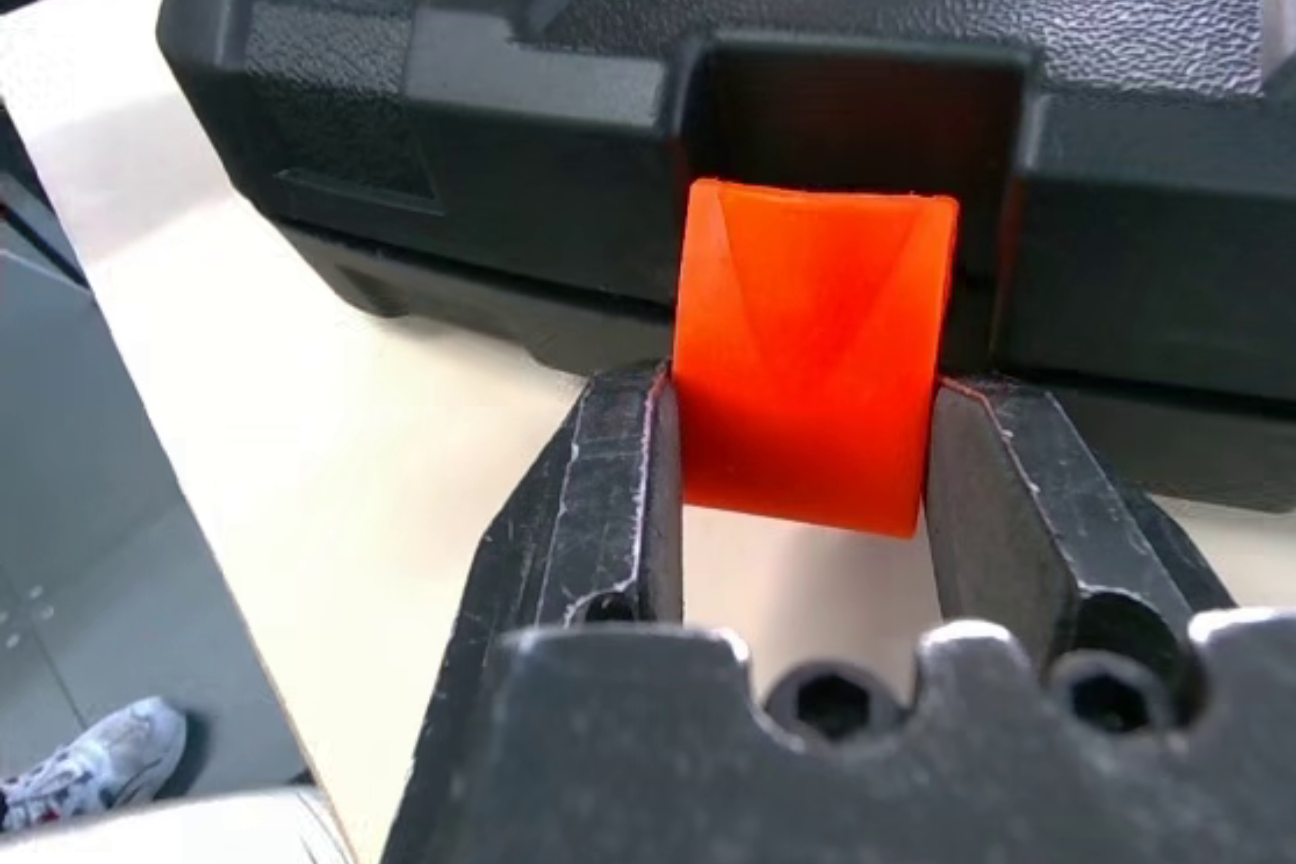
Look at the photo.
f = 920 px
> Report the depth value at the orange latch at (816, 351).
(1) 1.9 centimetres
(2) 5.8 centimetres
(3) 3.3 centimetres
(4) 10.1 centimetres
4
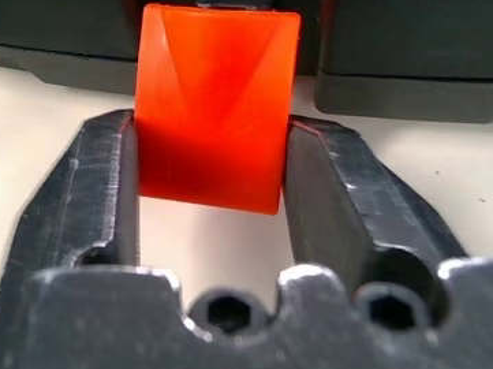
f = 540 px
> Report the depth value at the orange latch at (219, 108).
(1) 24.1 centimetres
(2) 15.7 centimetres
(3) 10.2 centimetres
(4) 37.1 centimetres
3
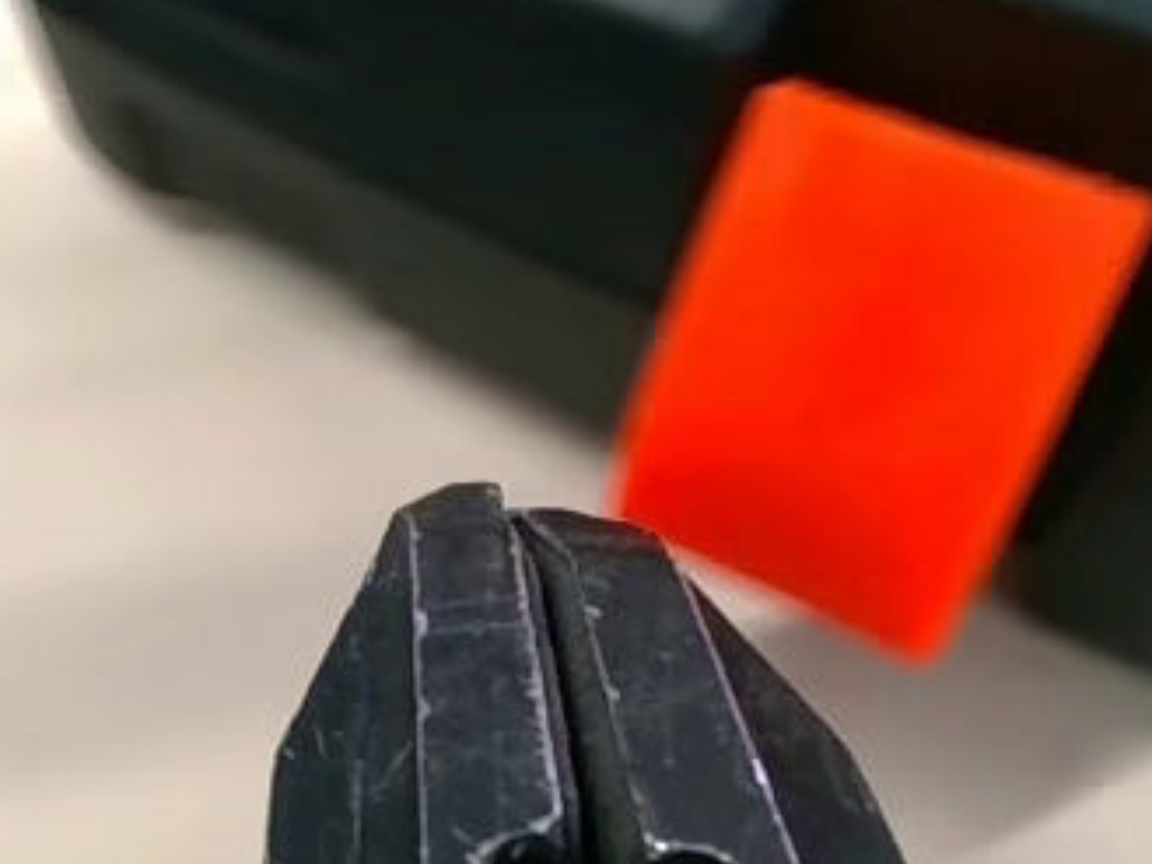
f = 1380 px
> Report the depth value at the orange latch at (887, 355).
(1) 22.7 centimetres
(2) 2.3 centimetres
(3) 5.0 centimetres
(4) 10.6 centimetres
4
